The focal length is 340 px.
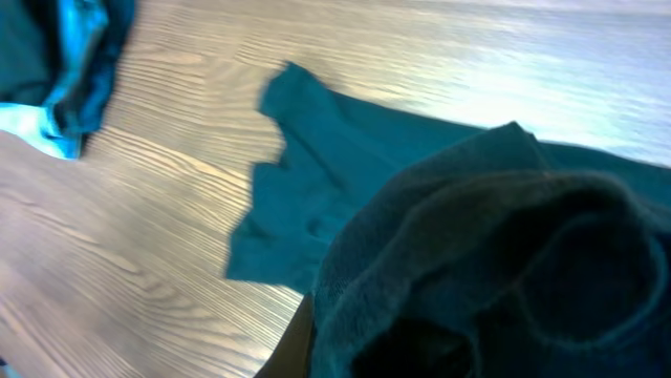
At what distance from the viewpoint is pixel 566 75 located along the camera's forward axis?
0.26 m

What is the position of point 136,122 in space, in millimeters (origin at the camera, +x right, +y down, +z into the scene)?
(-267, -89, 462)

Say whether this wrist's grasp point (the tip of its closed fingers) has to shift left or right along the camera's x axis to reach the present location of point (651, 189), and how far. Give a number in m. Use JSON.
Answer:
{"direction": "right", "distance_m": 0.222}

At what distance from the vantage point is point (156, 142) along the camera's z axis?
444mm

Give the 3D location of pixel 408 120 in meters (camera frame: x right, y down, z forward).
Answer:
(0.069, -0.061, 0.309)

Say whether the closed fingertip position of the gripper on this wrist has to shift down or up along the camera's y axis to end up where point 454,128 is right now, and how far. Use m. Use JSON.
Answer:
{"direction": "up", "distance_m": 0.085}

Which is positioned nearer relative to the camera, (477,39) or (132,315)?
(477,39)

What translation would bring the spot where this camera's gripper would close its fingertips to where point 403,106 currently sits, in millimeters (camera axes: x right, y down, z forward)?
(65, -110, 220)

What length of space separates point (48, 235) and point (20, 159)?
0.16 m

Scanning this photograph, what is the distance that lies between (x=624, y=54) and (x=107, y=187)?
0.59 meters

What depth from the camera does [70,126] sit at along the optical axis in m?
0.46

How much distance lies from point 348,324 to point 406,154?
245mm

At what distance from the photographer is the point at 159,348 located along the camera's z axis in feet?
1.38

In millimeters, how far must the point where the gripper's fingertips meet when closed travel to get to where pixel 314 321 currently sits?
22

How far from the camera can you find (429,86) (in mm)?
306

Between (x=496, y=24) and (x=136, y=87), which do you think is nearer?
(x=496, y=24)

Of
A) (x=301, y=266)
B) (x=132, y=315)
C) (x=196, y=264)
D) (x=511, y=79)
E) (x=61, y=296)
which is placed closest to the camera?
(x=511, y=79)

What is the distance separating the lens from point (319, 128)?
0.34 meters

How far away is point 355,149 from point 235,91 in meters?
0.17

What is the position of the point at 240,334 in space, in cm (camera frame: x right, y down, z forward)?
(-10.1, 16.1, 37.2)

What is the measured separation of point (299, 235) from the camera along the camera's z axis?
1.106 feet

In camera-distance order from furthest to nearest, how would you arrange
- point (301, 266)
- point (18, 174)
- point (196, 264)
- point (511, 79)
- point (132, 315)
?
point (18, 174) → point (132, 315) → point (196, 264) → point (301, 266) → point (511, 79)

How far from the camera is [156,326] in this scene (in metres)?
0.42

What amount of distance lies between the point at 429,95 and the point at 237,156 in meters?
0.22

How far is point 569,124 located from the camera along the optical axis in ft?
0.86

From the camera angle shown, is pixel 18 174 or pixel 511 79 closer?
pixel 511 79

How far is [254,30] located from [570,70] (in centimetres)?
31.7
